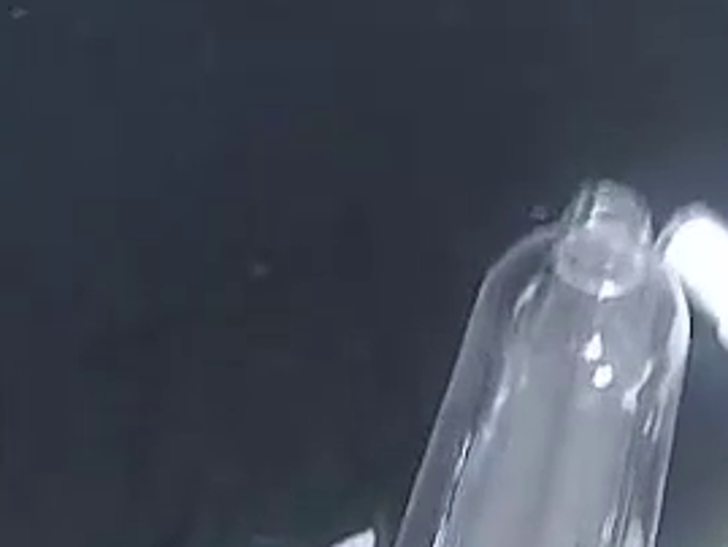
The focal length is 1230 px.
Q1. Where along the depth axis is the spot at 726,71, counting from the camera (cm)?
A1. 35.5 centimetres.

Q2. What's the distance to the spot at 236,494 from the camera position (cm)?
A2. 25.7 centimetres.

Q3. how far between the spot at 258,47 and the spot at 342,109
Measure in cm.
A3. 3.9 centimetres.

